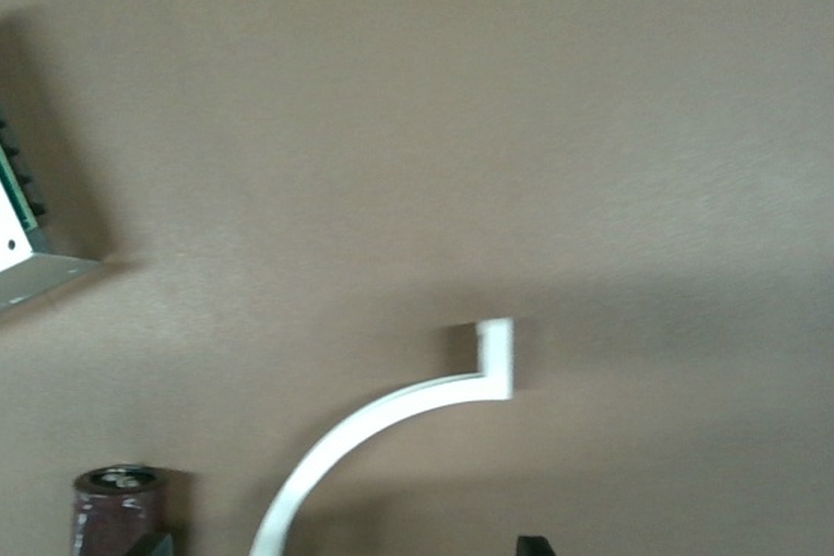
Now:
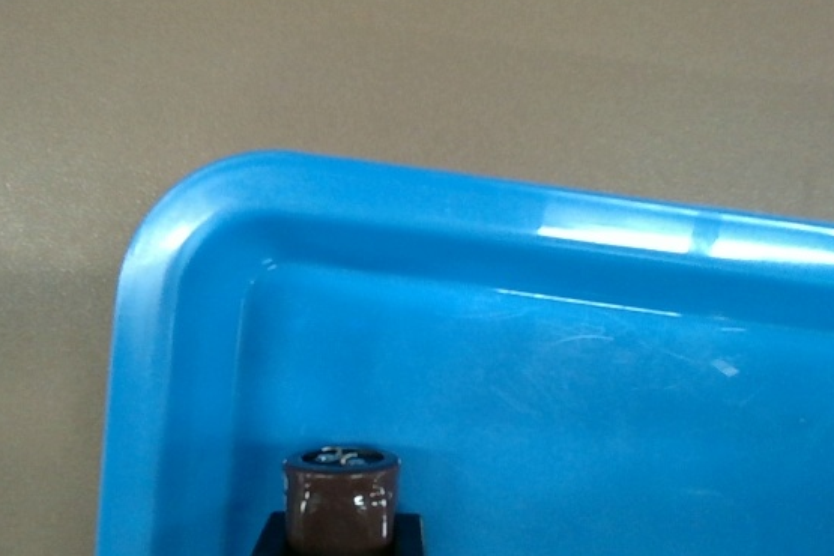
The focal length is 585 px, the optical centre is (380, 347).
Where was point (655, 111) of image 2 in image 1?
out of view
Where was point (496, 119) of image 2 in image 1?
out of view
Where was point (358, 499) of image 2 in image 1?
moved
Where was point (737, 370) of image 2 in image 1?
out of view
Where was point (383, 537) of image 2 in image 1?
moved
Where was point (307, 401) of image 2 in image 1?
out of view
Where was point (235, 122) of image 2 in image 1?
out of view
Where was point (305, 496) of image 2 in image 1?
moved
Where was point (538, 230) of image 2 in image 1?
out of view
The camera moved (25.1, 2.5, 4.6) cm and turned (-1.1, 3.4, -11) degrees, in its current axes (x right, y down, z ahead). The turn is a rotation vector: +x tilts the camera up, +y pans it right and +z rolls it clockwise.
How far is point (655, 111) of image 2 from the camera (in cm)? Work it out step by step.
Match in image 1: out of view, so can't triangulate
Estimated depth ~ 15.9 cm
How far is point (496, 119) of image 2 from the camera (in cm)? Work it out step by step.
Match in image 1: out of view, so can't triangulate
Estimated depth ~ 15.9 cm
